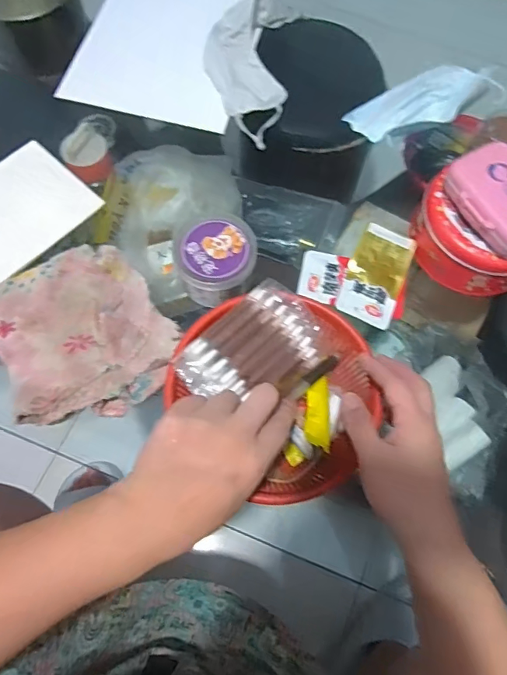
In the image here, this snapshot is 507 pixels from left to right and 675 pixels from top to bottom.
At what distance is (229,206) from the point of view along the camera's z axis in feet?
1.980

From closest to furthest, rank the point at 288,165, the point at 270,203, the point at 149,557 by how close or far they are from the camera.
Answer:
the point at 149,557 → the point at 270,203 → the point at 288,165

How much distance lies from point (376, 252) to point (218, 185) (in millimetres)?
236

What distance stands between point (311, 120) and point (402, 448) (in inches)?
27.18

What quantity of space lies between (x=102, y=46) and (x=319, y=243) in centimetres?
38.7

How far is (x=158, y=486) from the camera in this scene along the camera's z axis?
0.281m

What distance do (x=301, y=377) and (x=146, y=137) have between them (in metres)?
0.546

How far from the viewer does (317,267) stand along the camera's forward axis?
19.11 inches

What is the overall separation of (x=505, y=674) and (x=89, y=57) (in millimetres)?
741

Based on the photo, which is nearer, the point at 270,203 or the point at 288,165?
the point at 270,203

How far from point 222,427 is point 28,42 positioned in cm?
79.4

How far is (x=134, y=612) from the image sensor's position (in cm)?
46.8

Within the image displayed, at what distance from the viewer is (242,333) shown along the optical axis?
1.168 ft

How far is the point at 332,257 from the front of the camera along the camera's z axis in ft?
1.609

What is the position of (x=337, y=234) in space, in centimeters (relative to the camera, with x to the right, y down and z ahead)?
(12.7, -15.5, 69.2)

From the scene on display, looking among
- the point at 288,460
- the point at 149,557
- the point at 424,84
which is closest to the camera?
the point at 149,557

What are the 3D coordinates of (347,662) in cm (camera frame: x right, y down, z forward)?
(14.9, 51.9, 70.8)

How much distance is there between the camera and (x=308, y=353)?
0.370 metres

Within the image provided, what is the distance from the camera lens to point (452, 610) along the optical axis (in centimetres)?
27.4

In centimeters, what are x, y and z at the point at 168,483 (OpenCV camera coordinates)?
(-5.3, 9.1, 28.1)

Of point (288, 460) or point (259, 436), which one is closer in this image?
point (259, 436)

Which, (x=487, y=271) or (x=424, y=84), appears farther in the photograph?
(x=424, y=84)

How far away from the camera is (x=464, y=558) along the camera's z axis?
279 millimetres
